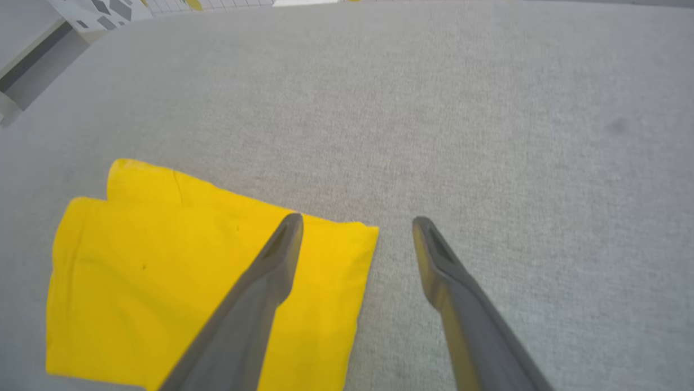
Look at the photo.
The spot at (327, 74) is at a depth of 0.283 metres.
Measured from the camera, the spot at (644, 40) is 0.245 metres away.
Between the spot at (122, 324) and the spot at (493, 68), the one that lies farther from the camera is the spot at (493, 68).
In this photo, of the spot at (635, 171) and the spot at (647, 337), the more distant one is the spot at (635, 171).
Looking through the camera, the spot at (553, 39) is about 0.262 metres away.
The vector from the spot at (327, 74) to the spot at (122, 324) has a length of 0.270 metres.
